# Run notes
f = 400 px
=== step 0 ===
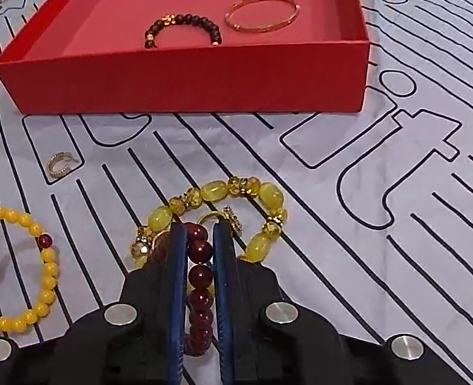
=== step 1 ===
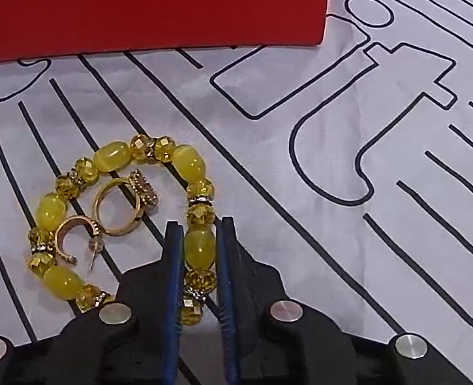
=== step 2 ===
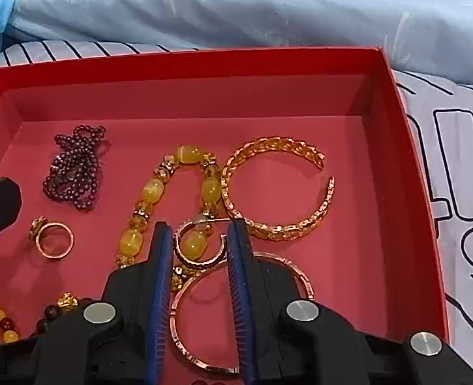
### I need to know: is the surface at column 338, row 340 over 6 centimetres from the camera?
Yes

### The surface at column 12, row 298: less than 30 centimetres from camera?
Yes

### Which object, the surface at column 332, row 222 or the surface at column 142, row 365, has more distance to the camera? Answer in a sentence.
The surface at column 332, row 222 is the more distant one.

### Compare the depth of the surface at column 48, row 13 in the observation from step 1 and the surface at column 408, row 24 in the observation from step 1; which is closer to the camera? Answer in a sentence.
It looks like the surface at column 48, row 13 in the observation from step 1 is nearer.

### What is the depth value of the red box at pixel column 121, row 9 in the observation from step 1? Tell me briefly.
15.0 centimetres.

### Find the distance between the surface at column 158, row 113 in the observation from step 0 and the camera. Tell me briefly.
Looks like 24.9 centimetres.

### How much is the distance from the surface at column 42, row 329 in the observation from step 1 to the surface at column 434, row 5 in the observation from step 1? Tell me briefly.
Around 23.1 centimetres, point to point.

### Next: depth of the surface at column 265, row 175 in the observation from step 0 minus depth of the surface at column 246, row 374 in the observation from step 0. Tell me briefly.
About 14.4 centimetres further away.

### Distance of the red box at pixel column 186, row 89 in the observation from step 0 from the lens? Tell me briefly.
Estimated at 22.6 centimetres.

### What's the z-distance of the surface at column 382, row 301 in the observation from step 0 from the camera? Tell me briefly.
I'd say 16.8 centimetres.

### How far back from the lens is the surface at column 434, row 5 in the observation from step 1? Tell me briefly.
18.1 centimetres from the camera.

